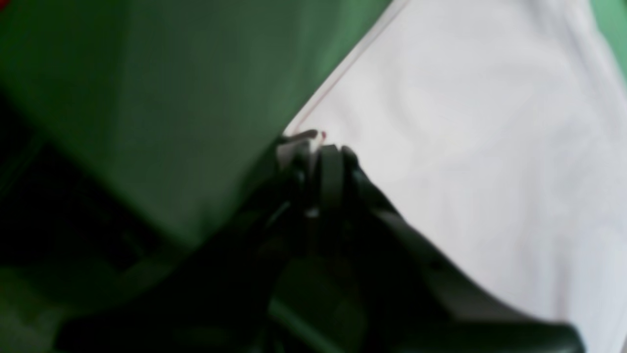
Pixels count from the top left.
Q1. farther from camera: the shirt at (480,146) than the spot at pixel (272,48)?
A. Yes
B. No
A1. A

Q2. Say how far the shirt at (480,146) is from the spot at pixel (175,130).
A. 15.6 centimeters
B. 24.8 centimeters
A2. B

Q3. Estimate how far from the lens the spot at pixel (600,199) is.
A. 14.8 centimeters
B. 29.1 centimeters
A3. B

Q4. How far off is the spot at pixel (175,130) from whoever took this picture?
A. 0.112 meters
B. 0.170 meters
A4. B

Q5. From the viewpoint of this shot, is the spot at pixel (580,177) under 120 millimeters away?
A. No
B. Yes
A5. A

